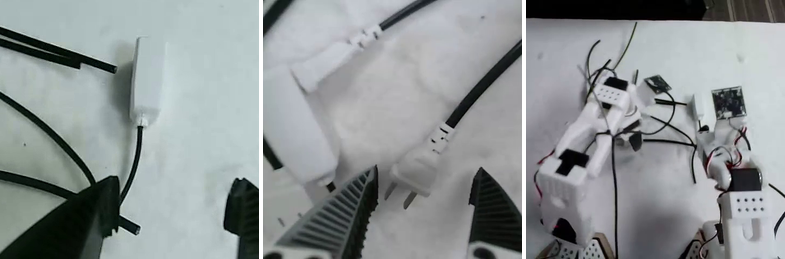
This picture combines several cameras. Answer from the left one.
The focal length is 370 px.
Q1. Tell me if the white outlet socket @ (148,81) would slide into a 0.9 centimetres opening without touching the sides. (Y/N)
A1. N

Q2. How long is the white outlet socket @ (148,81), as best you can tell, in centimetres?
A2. 5.6

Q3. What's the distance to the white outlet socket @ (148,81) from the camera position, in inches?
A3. 8.8

